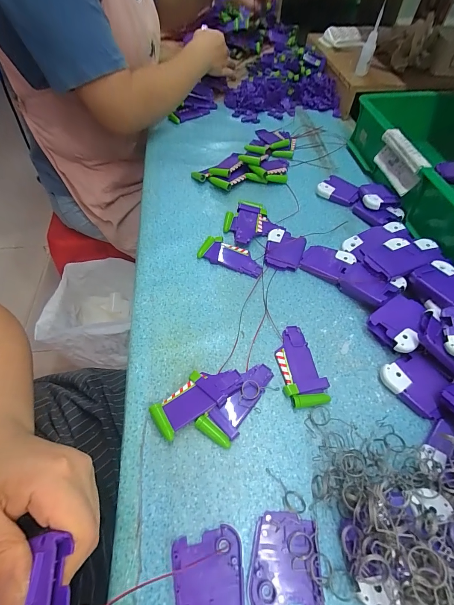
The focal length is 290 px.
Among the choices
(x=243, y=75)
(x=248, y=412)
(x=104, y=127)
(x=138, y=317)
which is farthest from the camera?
(x=243, y=75)

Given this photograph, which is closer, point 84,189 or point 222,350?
point 222,350

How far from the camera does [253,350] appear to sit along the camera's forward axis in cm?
32.2

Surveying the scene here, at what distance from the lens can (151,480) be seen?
24.6 cm

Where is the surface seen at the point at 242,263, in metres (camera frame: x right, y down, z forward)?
(0.019, -0.051, 0.391)

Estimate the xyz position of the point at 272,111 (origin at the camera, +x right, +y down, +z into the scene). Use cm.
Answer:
(9.6, -40.1, 64.1)

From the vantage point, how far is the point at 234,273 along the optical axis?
1.267 ft

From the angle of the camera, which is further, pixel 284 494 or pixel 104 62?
pixel 104 62

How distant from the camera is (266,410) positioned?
0.283m

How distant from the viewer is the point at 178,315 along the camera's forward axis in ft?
1.144

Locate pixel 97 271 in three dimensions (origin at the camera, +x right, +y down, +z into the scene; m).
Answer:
(-0.393, -0.092, 0.878)

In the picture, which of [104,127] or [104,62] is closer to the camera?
[104,62]

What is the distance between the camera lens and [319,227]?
0.441 m

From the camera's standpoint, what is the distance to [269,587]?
8.02 inches

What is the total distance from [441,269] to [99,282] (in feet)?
2.740

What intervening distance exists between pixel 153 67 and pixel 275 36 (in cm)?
60.2

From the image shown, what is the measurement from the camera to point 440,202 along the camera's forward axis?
417 millimetres

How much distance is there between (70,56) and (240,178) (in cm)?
33.5

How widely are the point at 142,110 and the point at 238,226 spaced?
35.9 cm

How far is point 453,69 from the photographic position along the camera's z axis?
598mm

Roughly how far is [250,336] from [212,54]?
2.037ft

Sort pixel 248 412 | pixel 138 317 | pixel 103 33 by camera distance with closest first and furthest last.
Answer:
pixel 248 412, pixel 138 317, pixel 103 33

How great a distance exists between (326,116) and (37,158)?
0.657 meters
